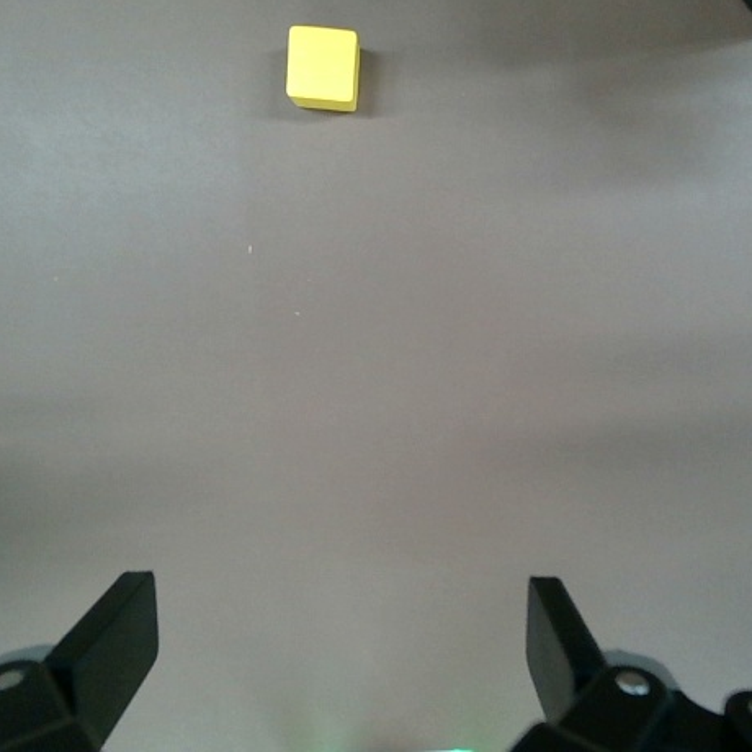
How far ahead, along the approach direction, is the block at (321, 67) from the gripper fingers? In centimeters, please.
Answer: 32.6 centimeters forward.
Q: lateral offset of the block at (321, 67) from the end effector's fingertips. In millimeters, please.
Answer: 36 millimeters left or so.
